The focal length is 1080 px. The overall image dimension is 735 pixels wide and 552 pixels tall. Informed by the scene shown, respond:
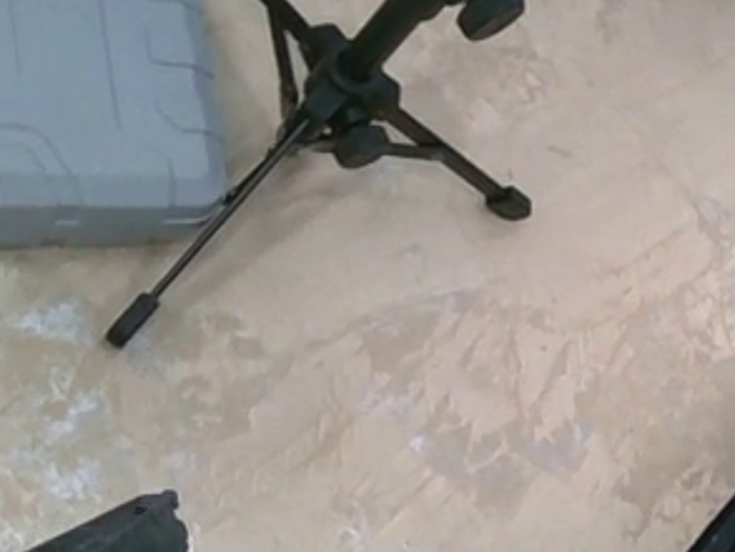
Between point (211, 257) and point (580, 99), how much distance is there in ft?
0.731

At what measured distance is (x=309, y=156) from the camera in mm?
473

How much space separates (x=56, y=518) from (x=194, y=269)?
0.106m

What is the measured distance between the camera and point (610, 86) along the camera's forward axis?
568 mm

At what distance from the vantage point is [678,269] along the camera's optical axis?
0.546 metres

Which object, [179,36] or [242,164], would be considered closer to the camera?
[179,36]

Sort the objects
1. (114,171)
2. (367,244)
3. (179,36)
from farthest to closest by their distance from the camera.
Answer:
(367,244)
(179,36)
(114,171)

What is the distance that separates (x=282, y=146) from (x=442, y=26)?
0.152 meters

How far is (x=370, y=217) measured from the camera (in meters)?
0.476

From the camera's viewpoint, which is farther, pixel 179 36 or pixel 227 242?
pixel 227 242

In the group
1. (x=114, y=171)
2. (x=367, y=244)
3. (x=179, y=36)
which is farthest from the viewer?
(x=367, y=244)

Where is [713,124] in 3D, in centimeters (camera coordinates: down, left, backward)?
(-8.7, -19.7, -59.7)

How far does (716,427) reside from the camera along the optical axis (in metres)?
0.519

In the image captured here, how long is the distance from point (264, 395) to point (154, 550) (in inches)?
11.32

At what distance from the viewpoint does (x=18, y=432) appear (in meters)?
0.386

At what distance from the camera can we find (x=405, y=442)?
1.461ft

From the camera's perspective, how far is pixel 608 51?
57.7cm

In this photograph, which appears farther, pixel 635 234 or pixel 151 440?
pixel 635 234

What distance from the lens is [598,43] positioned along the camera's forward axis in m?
0.575

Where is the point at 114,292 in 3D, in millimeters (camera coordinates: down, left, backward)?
(7, 90, -417)

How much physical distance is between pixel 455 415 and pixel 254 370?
88 mm

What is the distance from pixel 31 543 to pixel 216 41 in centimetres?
21.4

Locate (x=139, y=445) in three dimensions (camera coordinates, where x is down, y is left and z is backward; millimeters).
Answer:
(61, 79, -401)
